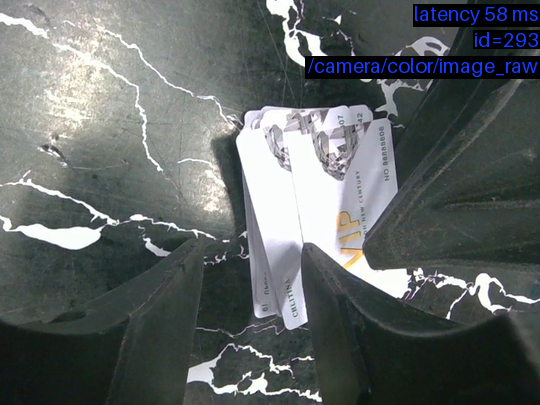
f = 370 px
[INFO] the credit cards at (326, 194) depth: 15.6 centimetres
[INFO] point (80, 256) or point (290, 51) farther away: point (290, 51)
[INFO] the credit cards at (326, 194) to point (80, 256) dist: 10.0 centimetres
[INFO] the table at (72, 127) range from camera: 12.6 centimetres
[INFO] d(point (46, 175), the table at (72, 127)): 1.9 centimetres
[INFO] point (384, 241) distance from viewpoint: 13.3 centimetres
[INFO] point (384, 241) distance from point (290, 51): 9.0 centimetres
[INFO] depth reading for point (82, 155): 12.8 centimetres
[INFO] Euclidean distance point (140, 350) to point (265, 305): 10.0 centimetres
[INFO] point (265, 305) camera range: 16.6 centimetres
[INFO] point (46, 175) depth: 12.4 centimetres
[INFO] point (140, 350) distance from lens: 7.0 centimetres
